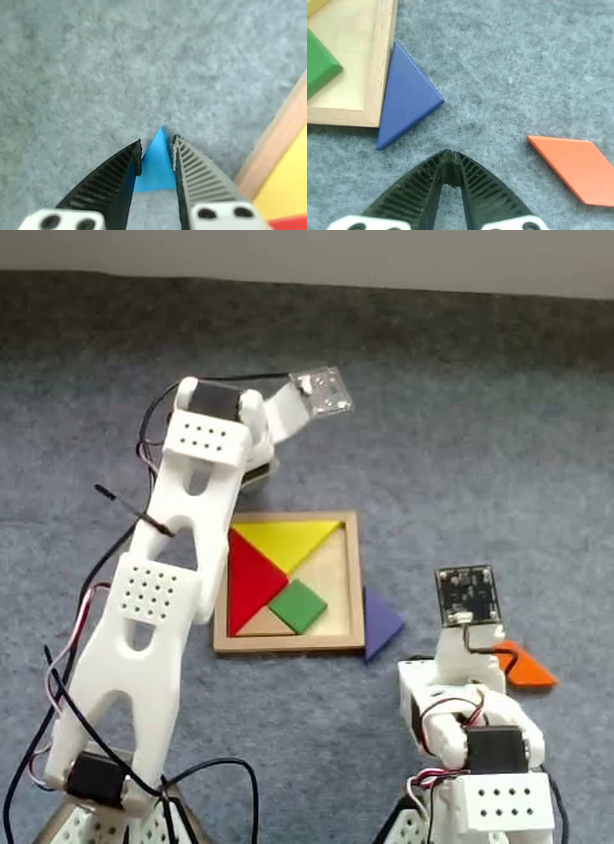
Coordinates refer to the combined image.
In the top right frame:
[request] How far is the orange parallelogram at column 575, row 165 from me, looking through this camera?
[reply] 123 mm
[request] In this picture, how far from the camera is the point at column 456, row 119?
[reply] 134 mm
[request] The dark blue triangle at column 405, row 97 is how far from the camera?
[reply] 126 mm
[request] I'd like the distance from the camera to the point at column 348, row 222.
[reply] 70 mm
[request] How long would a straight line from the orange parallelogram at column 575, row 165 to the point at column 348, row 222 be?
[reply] 113 mm
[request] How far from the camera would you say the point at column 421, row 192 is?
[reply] 91 mm
